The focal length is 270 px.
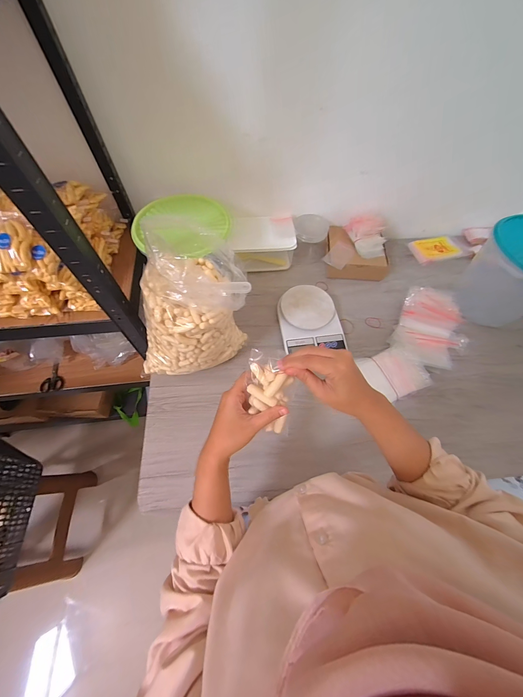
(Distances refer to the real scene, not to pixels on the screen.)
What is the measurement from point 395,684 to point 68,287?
2.223 feet

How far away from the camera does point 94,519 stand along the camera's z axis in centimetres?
113.9

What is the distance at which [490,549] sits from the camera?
0.237m

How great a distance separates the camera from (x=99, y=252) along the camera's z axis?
0.618 meters

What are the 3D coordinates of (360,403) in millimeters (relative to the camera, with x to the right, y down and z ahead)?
(113, 63, 307)

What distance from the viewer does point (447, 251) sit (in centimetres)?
82.4

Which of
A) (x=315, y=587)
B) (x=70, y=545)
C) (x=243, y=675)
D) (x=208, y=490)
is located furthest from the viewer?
(x=70, y=545)

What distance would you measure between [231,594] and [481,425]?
2.087 ft

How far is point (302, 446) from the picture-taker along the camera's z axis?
1.824 feet

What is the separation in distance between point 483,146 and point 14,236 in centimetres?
115.1

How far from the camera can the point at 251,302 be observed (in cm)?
75.4

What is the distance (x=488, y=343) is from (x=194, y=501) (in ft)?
2.449

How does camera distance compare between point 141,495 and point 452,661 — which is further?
point 141,495

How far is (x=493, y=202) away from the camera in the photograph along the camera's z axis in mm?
778

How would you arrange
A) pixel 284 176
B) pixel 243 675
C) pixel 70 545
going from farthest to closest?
pixel 70 545 → pixel 284 176 → pixel 243 675

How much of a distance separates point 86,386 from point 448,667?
1081 millimetres

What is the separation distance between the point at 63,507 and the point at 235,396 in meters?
1.174

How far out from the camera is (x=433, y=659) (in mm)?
118

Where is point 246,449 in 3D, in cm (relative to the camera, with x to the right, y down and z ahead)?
(-3.0, 20.7, 55.2)

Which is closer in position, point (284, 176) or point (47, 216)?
point (47, 216)

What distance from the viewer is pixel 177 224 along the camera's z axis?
516 millimetres

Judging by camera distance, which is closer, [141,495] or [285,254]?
[141,495]

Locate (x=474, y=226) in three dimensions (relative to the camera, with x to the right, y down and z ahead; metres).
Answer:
(0.665, -0.382, 0.841)
